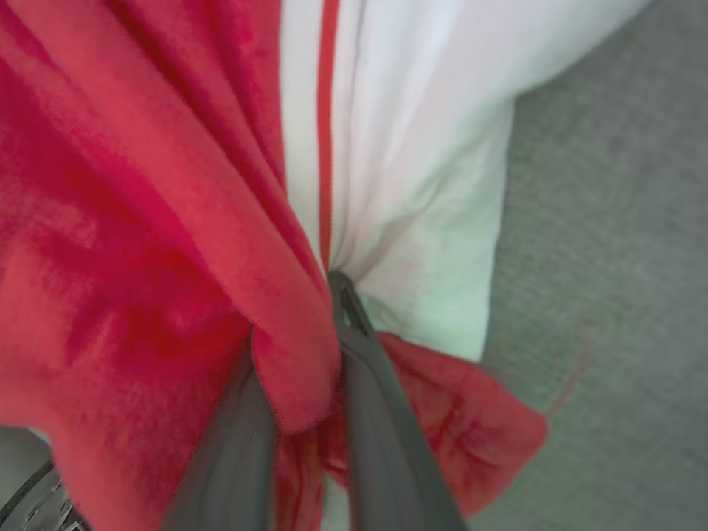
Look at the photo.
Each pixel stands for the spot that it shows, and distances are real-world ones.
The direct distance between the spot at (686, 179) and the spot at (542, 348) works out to 47 millimeters.
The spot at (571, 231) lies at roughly 86 millimeters from the camera.
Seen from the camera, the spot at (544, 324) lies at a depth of 94 millimeters.
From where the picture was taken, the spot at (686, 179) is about 78 millimeters away.
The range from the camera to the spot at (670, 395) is 94 millimeters.
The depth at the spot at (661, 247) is 83 millimeters.
